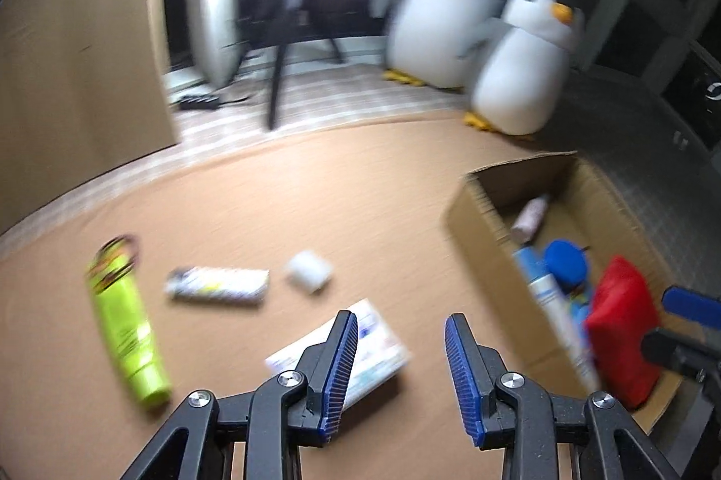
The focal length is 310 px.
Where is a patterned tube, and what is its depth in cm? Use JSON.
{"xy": [217, 285], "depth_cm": 20.1}
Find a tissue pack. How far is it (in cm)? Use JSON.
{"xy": [370, 361], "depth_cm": 18.2}
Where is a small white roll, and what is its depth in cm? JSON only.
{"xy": [308, 269], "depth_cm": 22.4}
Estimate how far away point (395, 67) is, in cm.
40.7
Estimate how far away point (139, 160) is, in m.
0.255
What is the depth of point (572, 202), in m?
0.320
